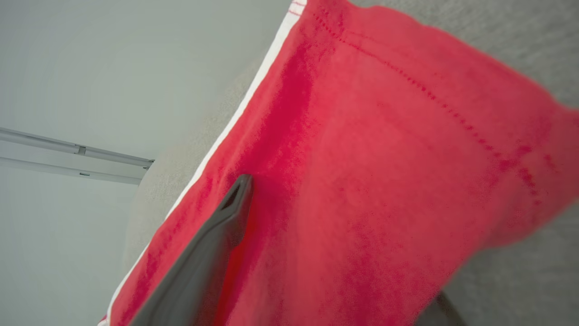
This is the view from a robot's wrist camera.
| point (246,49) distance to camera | 22 inches |
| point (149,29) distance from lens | 20 inches |
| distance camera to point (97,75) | 24 inches |
